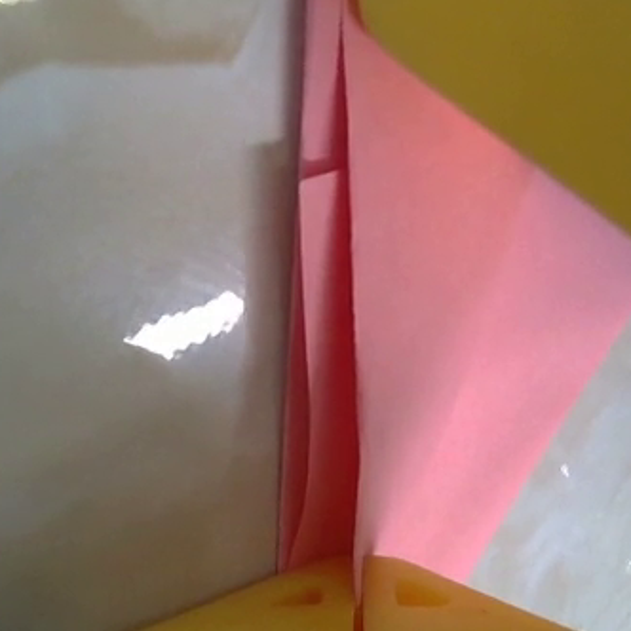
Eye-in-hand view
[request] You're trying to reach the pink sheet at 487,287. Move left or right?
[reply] right
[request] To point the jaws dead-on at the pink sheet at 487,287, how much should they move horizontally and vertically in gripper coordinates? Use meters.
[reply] right by 0.016 / up by 0.035
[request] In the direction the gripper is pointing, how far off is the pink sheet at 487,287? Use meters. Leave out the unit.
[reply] 0.017
